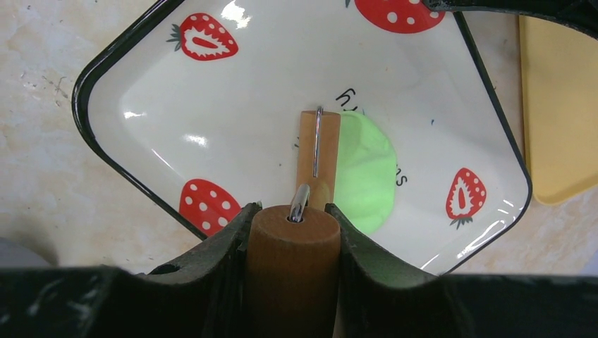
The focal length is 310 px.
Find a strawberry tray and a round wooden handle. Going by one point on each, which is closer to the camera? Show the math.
Strawberry tray: at (194, 91), depth ≈ 21.8 cm
Round wooden handle: at (293, 249), depth ≈ 9.3 cm
Depths: 9.3 < 21.8
Closer to the camera: round wooden handle
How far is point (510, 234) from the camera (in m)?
0.351
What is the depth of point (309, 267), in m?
0.094
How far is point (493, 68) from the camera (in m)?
0.264
